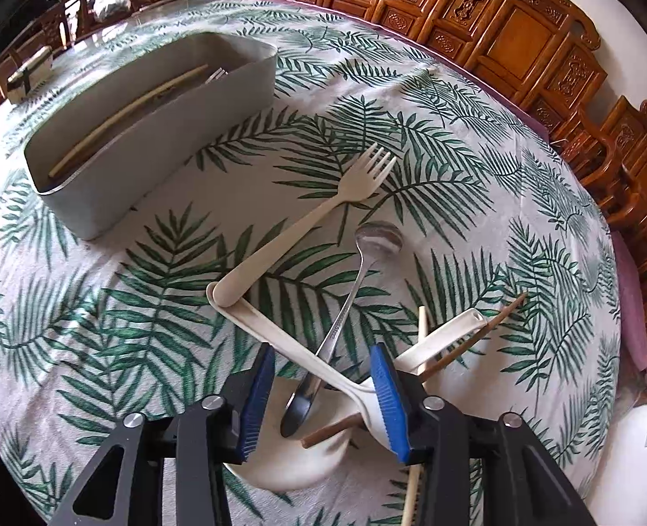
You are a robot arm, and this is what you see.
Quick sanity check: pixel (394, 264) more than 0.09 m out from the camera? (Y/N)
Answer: Y
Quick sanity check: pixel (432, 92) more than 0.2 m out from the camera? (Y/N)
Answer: Y
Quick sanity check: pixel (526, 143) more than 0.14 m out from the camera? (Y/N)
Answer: Y
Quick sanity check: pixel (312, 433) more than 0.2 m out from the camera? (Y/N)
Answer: N
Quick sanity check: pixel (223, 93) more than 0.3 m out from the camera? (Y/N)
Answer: N
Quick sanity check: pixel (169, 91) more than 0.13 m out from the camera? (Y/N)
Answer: Y
